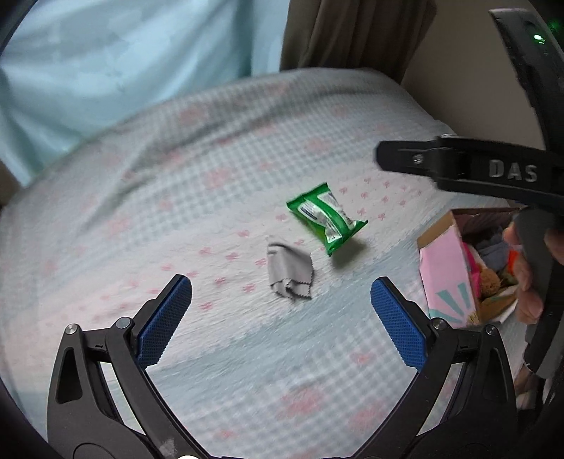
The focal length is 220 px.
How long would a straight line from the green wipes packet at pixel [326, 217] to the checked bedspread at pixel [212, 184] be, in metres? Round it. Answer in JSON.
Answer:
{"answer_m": 0.19}
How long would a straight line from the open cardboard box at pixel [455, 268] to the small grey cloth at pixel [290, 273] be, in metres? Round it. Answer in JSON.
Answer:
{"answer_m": 0.23}
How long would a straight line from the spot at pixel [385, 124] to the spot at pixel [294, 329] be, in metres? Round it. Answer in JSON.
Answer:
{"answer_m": 0.51}
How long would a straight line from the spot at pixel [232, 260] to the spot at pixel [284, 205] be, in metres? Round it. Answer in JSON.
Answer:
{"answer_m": 0.12}
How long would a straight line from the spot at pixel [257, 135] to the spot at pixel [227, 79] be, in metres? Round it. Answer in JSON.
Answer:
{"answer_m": 0.47}
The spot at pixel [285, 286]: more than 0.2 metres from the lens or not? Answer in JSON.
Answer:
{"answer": true}
